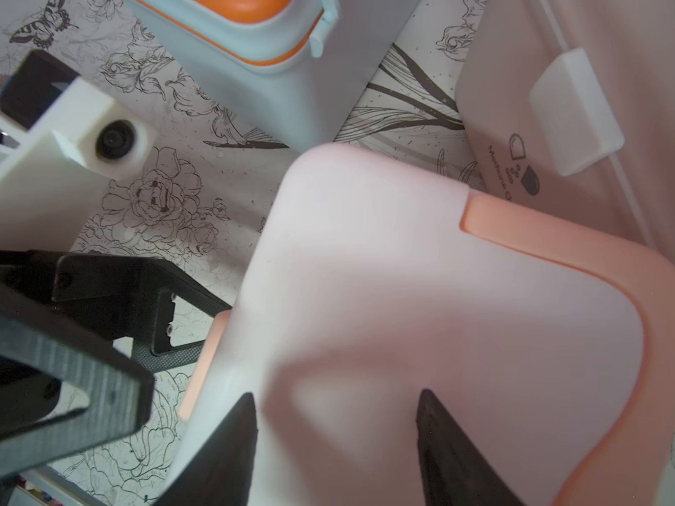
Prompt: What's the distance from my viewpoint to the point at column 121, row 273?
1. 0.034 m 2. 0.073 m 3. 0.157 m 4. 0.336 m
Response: 3.

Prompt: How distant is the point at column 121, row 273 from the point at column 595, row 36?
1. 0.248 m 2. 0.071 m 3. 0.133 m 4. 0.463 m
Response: 1.

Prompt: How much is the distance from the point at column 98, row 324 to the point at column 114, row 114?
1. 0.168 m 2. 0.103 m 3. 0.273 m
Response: 2.

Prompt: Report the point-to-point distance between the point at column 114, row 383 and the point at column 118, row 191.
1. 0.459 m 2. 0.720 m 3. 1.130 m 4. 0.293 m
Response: 4.

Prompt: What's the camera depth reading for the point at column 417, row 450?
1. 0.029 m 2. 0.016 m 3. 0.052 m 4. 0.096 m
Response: 4.

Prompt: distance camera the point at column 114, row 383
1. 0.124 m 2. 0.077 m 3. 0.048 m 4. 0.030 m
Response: 2.

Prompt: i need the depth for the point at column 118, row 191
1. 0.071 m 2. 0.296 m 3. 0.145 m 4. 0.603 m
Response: 2.

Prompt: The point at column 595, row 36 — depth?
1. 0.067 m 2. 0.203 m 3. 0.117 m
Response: 3.

